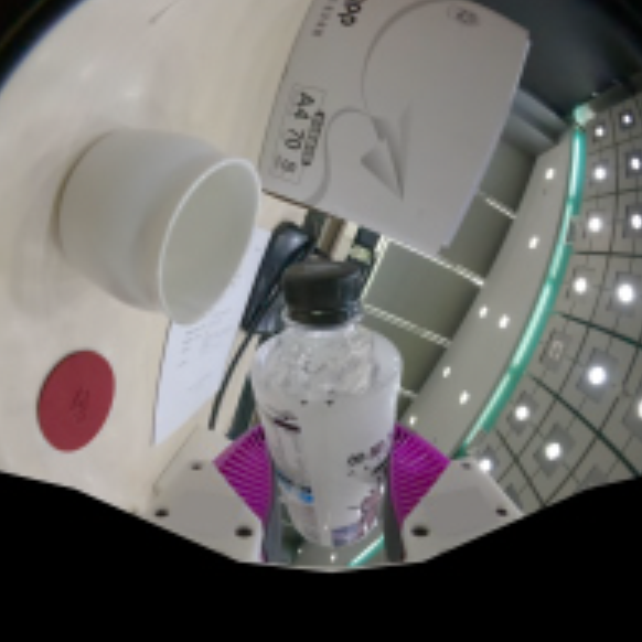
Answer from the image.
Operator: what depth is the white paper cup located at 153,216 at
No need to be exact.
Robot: About 3 inches from the camera.
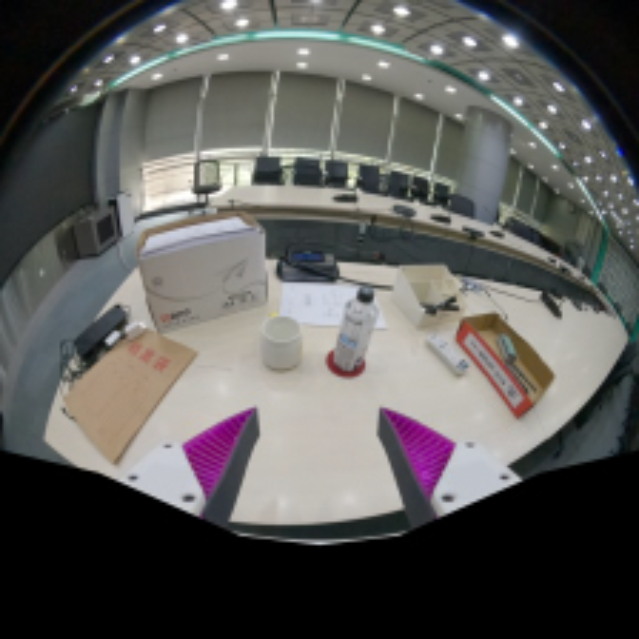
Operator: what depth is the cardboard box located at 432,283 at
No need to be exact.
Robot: About 29 inches from the camera.
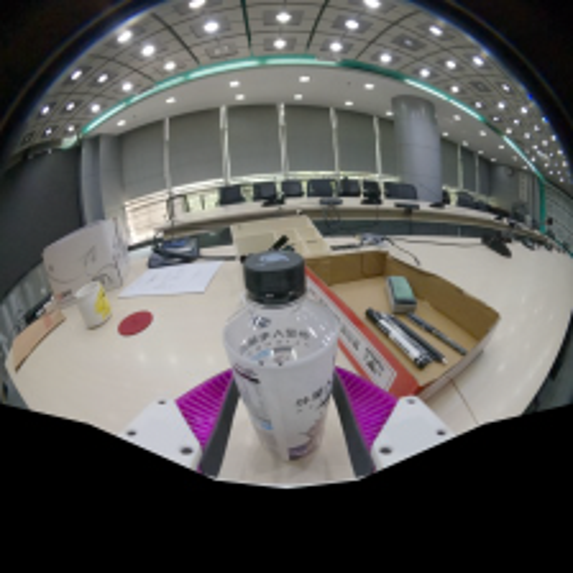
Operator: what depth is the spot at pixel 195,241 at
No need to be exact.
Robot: About 30 inches from the camera.
